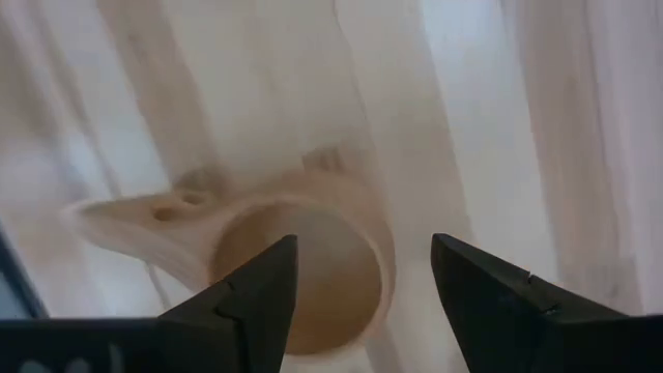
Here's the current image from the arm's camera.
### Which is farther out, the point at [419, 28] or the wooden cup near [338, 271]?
the wooden cup near [338, 271]

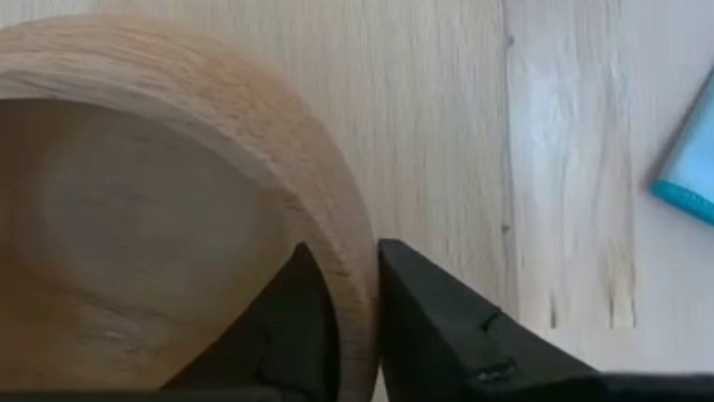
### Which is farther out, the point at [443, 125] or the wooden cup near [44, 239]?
the point at [443, 125]

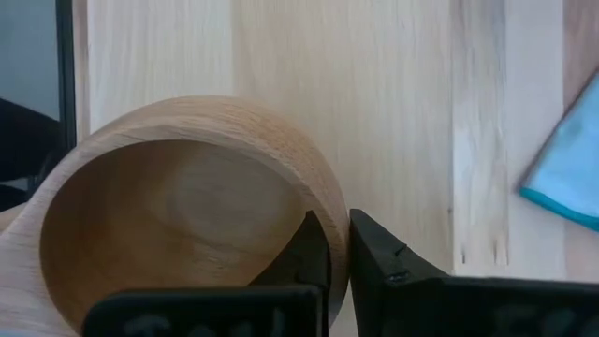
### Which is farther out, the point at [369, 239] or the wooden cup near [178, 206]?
the wooden cup near [178, 206]

